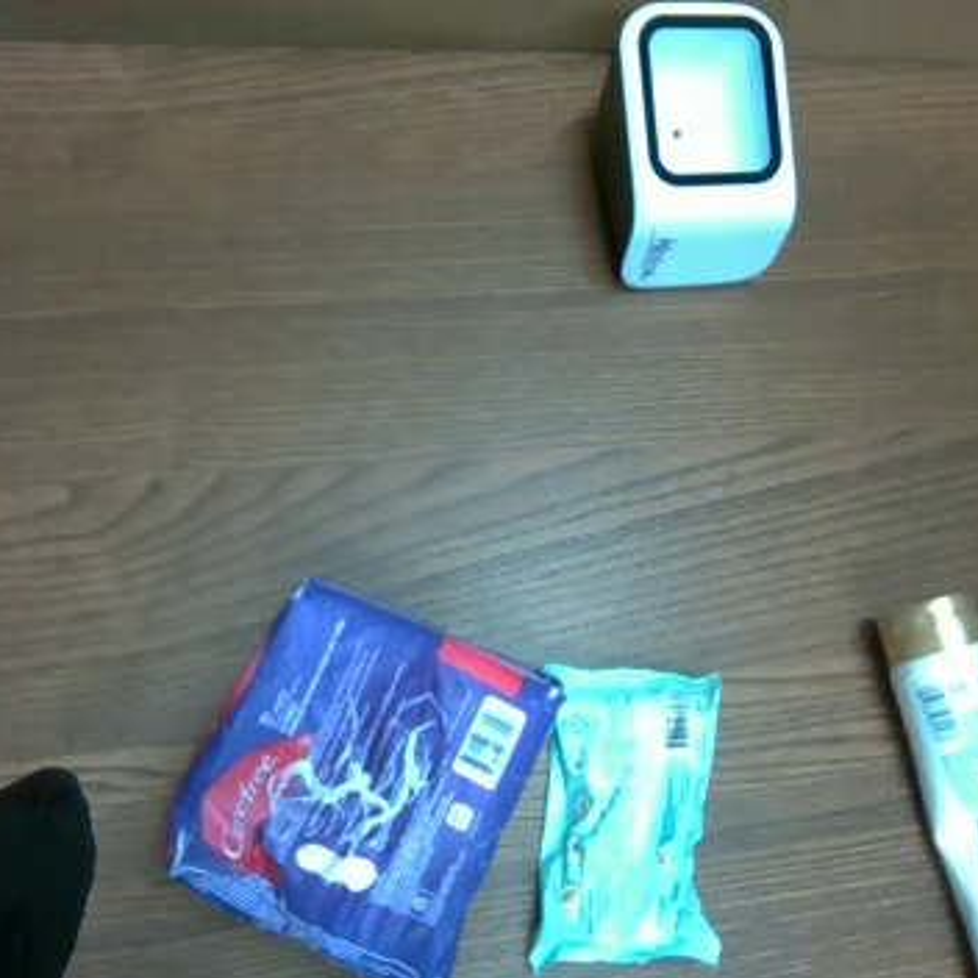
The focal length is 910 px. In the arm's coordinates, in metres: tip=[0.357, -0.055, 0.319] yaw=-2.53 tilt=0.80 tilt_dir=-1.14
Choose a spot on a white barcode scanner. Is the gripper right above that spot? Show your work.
White barcode scanner: at (695, 101)
Spot straight below the gripper: (411, 811)
Offset right in the image ≈ 0.119 m
Offset up in the image ≈ 0.338 m
Image right, in the arm's axes = (cos(yaw), sin(yaw)) = (cos(-2.53), sin(-2.53)) = (-0.819, -0.574)
Image up, in the arm's axes = (-sin(yaw), cos(yaw)) = (0.574, -0.819)
Move = offset right * image right + offset up * image up = 0.119 * (-0.819, -0.574) + 0.338 * (0.574, -0.819) = (0.097, -0.345) m
Target = tip + move = (0.357, -0.055) + (0.097, -0.345) = (0.454, -0.400) m
Length of the move = sqrt(0.097^2 + (-0.345)^2) = 0.358 m
Lined up (within 0.02 m)? 0.358 >= 0.02, so no
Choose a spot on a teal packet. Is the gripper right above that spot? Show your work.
Teal packet: at (634, 737)
Spot straight below the gripper: (411, 811)
Offset right in the image ≈ 0.098 m
Offset up in the image ≈ 0.032 m
Image right, in the arm's axes = (cos(yaw), sin(yaw)) = (cos(-2.53), sin(-2.53)) = (-0.819, -0.574)
Image up, in the arm's axes = (-sin(yaw), cos(yaw)) = (0.574, -0.819)
Move = offset right * image right + offset up * image up = 0.098 * (-0.819, -0.574) + 0.032 * (0.574, -0.819) = (-0.062, -0.082) m
Target = tip + move = (0.357, -0.055) + (-0.062, -0.082) = (0.295, -0.137) m
Length of the move = sqrt((-0.062)^2 + (-0.082)^2) = 0.103 m
Lined up (within 0.02 m)? 0.103 >= 0.02, so no
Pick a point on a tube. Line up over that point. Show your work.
Tube: at (973, 746)
Spot straight below the gripper: (411, 811)
Offset right in the image ≈ 0.255 m
Offset up in the image ≈ 0.031 m
Image right, in the arm's axes = (cos(yaw), sin(yaw)) = (cos(-2.53), sin(-2.53)) = (-0.819, -0.574)
Image up, in the arm's axes = (-sin(yaw), cos(yaw)) = (0.574, -0.819)
Move = offset right * image right + offset up * image up = 0.255 * (-0.819, -0.574) + 0.031 * (0.574, -0.819) = (-0.191, -0.172) m
Target = tip + move = (0.357, -0.055) + (-0.191, -0.172) = (0.166, -0.227) m
Length of the move = sqrt((-0.191)^2 + (-0.172)^2) = 0.257 m
Lined up to begin with (within 0.02 m)? 0.257 >= 0.02, so no
